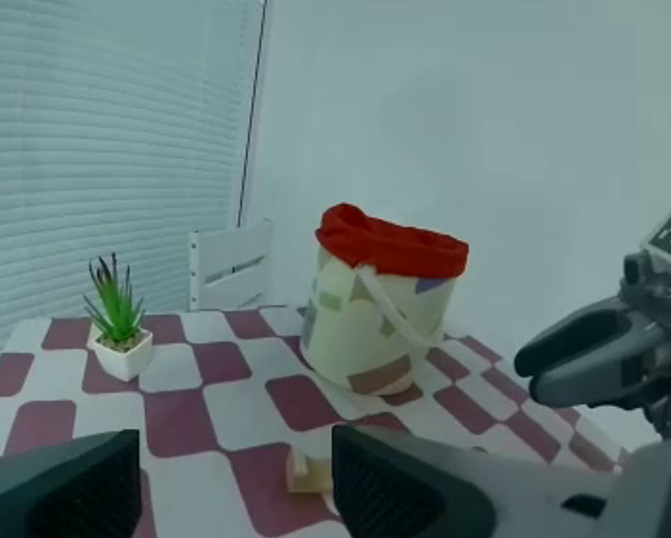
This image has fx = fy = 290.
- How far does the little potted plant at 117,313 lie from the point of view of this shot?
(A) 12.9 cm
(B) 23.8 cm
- B
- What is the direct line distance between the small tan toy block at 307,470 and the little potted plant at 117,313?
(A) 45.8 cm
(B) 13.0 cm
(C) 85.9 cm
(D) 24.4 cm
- D
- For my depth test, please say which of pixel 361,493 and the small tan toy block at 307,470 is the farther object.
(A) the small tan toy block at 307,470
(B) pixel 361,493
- A
